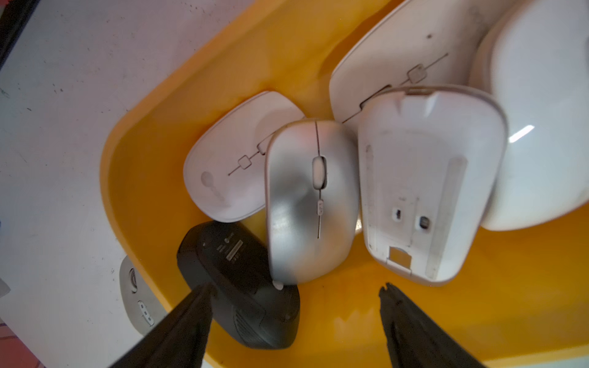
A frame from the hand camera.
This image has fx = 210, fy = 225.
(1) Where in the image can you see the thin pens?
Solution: No thin pens in view.
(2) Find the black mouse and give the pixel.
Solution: (243, 287)
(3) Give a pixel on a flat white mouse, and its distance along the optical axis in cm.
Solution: (229, 160), 12.9 cm
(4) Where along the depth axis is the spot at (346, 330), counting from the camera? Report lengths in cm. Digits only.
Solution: 13.2
